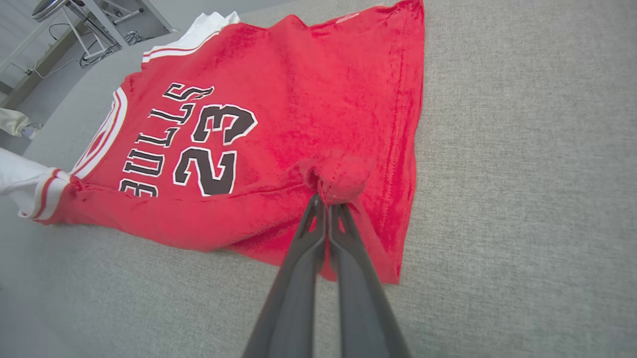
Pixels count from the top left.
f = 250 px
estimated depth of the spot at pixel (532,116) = 15.7 centimetres
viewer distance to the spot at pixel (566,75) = 16.2 centimetres
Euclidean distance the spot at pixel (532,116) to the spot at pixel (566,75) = 4.4 centimetres
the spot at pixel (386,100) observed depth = 19.5 centimetres
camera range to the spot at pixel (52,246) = 29.1 centimetres
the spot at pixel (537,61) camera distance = 17.3 centimetres
